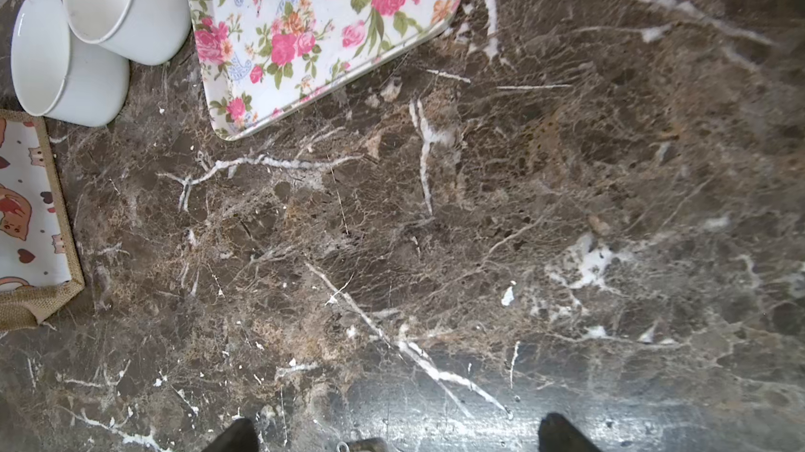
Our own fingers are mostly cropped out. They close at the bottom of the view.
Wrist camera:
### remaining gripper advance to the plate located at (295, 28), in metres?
approx. 0.225 metres

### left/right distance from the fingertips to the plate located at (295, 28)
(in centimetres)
7.9 centimetres to the left

